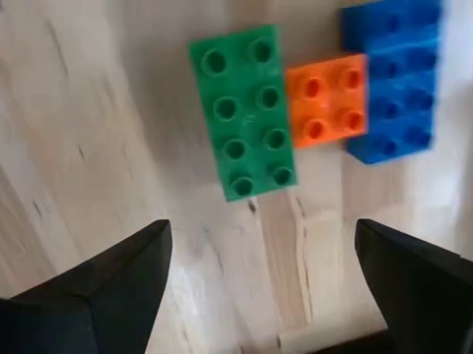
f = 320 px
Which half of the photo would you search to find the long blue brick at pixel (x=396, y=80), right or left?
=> right
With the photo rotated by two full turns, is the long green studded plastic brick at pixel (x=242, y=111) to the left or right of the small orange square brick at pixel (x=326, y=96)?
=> left
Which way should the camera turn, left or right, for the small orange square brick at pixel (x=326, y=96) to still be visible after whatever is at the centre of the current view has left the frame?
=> right
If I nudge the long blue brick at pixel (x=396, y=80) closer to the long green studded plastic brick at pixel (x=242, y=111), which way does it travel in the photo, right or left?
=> left
